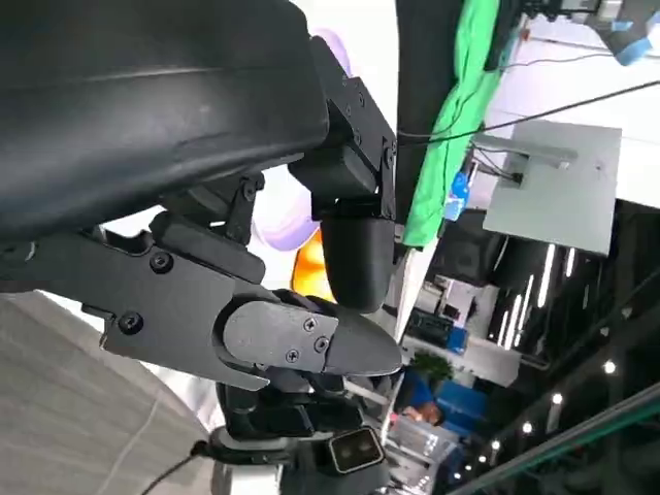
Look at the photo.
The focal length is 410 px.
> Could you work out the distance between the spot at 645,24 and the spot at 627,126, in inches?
42.4
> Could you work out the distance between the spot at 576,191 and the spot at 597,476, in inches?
112.4
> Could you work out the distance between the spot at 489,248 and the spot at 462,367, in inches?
139.2
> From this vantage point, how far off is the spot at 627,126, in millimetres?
1735
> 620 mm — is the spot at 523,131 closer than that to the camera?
no
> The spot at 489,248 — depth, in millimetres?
1886
